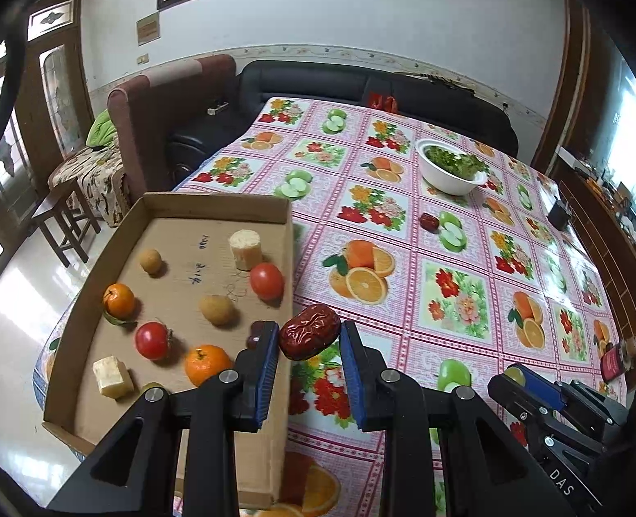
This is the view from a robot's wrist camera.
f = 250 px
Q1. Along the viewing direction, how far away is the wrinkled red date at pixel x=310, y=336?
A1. About 11.1 centimetres

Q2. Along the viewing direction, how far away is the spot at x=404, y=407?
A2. About 6.2 centimetres

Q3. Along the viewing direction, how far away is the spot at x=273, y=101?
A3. About 52.0 centimetres

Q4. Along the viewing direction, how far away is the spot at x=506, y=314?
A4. About 24.8 centimetres

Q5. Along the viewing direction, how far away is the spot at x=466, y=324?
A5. About 23.9 centimetres

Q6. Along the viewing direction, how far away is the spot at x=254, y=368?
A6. About 8.5 centimetres

